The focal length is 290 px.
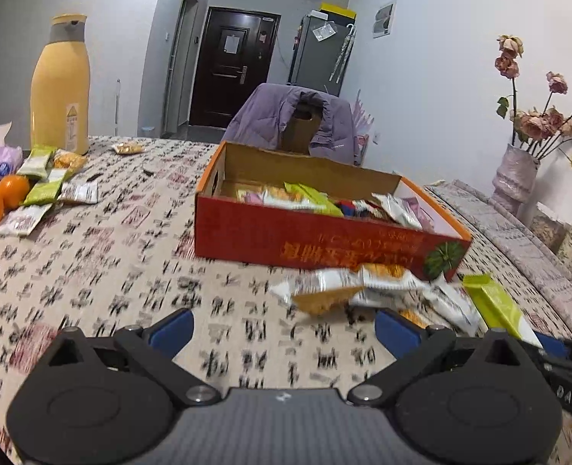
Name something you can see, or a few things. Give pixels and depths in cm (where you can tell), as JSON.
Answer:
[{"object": "yellow bottle", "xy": [60, 85]}, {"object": "bench", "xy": [116, 276], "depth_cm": 22.6}]

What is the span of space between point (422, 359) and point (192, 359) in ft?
0.521

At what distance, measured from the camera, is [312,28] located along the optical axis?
7.975 ft

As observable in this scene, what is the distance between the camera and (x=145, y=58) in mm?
2024

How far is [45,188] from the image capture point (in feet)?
0.947

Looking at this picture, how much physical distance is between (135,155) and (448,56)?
1.482 meters

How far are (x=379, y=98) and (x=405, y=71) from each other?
370 millimetres

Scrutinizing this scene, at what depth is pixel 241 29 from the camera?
366.0 centimetres

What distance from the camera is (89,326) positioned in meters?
0.172

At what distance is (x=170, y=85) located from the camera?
315.2cm

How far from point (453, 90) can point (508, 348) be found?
1.453m

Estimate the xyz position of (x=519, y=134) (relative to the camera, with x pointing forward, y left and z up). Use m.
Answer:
(0.563, -0.651, 0.281)

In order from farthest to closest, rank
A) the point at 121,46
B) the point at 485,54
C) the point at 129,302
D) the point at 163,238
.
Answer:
the point at 121,46
the point at 485,54
the point at 163,238
the point at 129,302

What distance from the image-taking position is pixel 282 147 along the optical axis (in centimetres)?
124.0

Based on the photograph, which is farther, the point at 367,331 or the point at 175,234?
the point at 175,234

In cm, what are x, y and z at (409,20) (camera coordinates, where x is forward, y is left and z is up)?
(142.2, -84.3, 146.4)

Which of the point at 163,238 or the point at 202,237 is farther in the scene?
the point at 163,238

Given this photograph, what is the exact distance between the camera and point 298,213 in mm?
258
